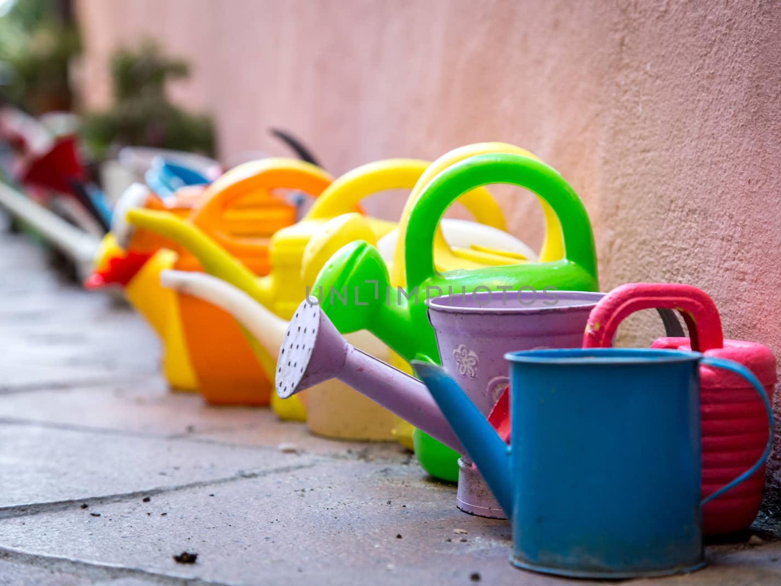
Operator: Is the purple metal watering can at pixel <458, 351> small enough across to fit a 260 mm opening?
A: No
B: Yes
Robot: B
Operator: Need to know how long the purple metal watering can at pixel <458, 351> is before moving on.
A: 547 mm
B: 285 mm
Robot: B
Operator: How much distance separates the camera from the red watering can at pixel <717, 394>?
A: 509 mm
B: 1902 mm
C: 984 mm
Robot: C
